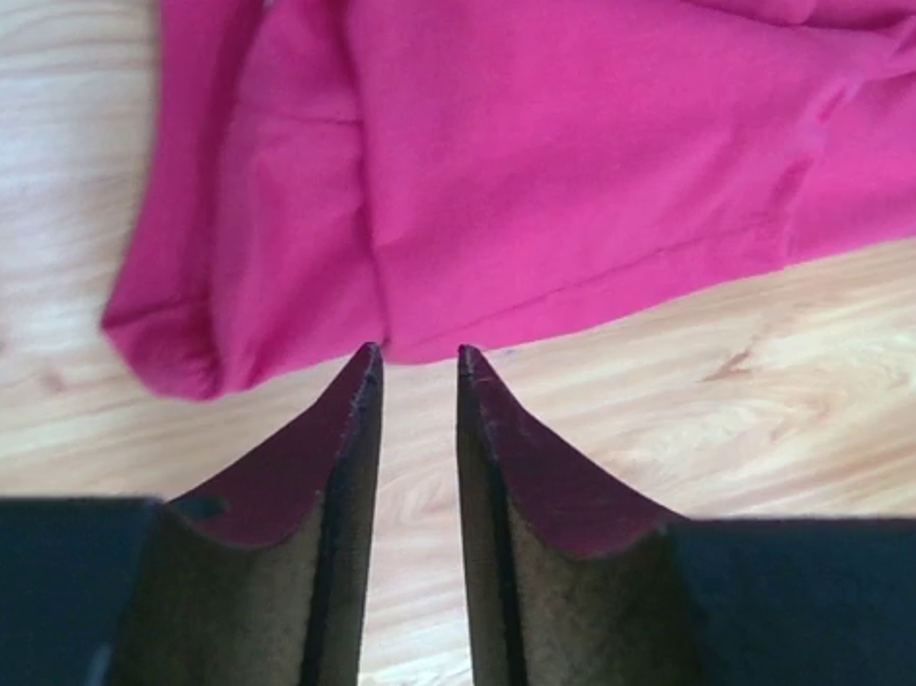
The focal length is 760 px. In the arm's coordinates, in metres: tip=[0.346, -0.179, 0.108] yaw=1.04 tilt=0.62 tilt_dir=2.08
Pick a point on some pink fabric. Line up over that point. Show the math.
Pink fabric: at (598, 53)
Spot straight below the gripper: (319, 236)
Error right in the image ≈ 0.085 m
Error up in the image ≈ 0.052 m
Image right, in the arm's axes = (cos(yaw), sin(yaw)) = (cos(1.04), sin(1.04)) = (0.506, 0.862)
Image up, in the arm's axes = (-sin(yaw), cos(yaw)) = (-0.862, 0.506)
Move = error right × image right + error up × image up = 0.085 × (0.506, 0.862) + 0.052 × (-0.862, 0.506) = (-0.002, 0.100) m
Target = tip + move = (0.346, -0.179) + (-0.002, 0.100) = (0.344, -0.079) m
Length of the move = √((-0.002)² + 0.100²) = 0.100 m
Already lined up (within 0.02 m)? 0.100 ≥ 0.02, so no
